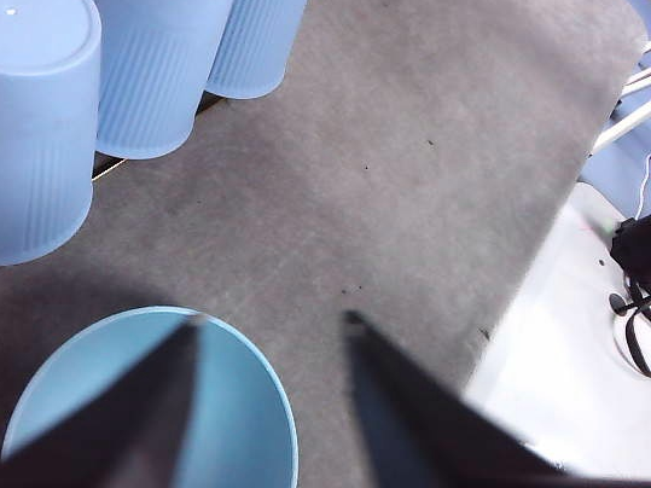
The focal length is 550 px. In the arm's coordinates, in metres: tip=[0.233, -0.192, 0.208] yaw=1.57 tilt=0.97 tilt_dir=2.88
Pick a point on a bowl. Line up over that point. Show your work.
Bowl: pixel (242, 428)
Going straight down, the gripper lands at: (141, 450)
Offset right in the image ≈ 0.041 m
Offset up in the image ≈ 0.007 m
Image right, in the arm's axes = (cos(yaw), sin(yaw)) = (cos(1.57), sin(1.57)) = (0.001, 1.000)
Image up, in the arm's axes = (-sin(yaw), cos(yaw)) = (-1.000, 0.001)
Move = offset right × image right + offset up × image up = 0.041 × (0.001, 1.000) + 0.007 × (-1.000, 0.001) = (-0.007, 0.041) m
Goal = tip + move = (0.233, -0.192) + (-0.007, 0.041) = (0.226, -0.151) m
Length of the move = √((-0.007)² + 0.041²) = 0.042 m
Already lined up (within 0.02 m)? 0.042 ≥ 0.02, so no
